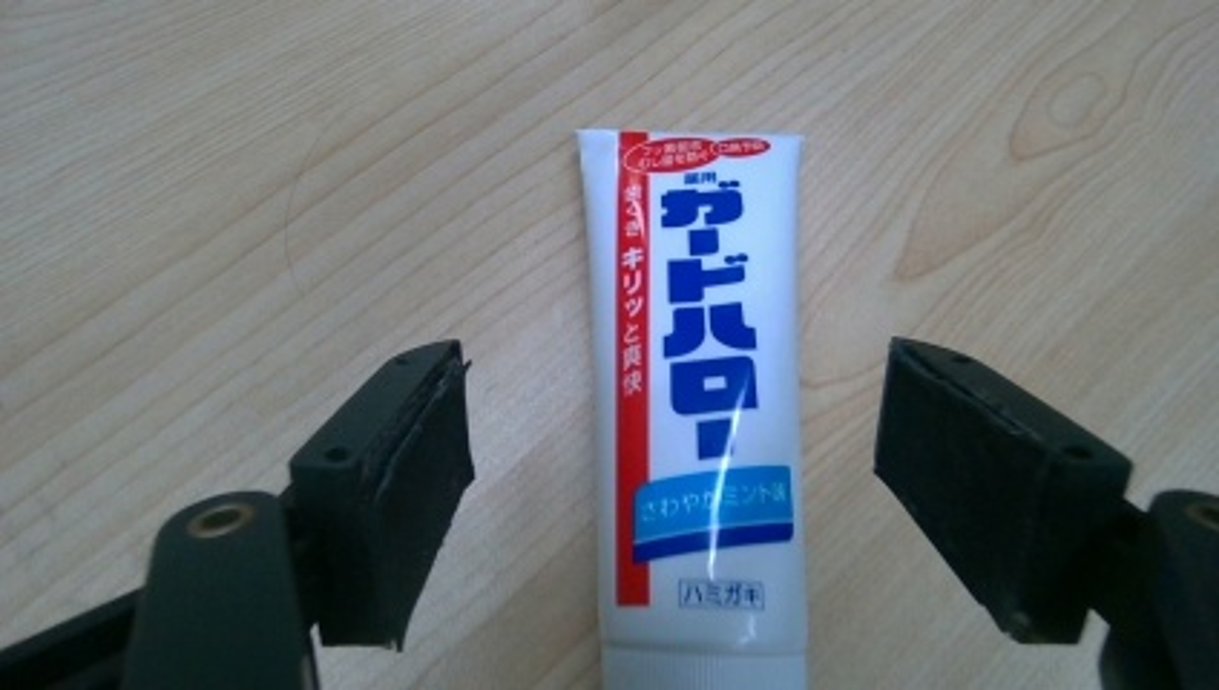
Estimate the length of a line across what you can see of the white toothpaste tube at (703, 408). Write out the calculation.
Actual size ≈ 4.1 cm
Edges: (599, 410), (798, 408)
Size in pixels = sqrt((798 - 599)^2 + (410 - 408)^2) = 199 px
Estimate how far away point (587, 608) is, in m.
0.141
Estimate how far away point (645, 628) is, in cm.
10.9
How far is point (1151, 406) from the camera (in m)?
0.160
